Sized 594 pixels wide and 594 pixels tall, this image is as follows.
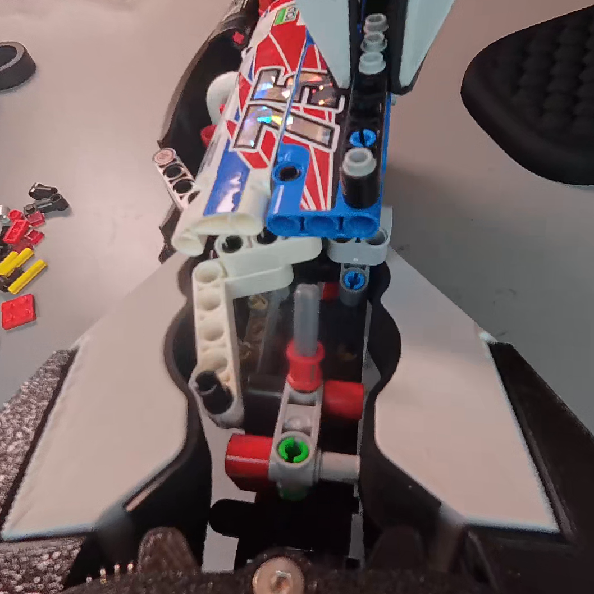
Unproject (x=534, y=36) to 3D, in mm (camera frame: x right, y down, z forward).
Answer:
(150, -165, 285)

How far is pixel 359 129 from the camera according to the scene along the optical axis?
9.5cm

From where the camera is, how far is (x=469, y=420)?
0.254 feet

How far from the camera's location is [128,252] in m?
0.255

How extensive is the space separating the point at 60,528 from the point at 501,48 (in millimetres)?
331

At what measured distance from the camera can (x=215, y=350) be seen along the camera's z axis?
0.092 metres

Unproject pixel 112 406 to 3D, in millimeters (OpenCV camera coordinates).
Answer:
(-33, 19, 79)

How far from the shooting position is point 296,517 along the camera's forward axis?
0.091 meters

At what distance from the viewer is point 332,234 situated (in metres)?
0.093

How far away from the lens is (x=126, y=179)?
285 mm

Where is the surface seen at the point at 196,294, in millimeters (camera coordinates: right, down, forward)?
(-22, -1, 99)

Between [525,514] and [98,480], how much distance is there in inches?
2.42

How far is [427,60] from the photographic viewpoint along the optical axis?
31.4cm

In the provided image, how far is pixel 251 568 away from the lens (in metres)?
0.054
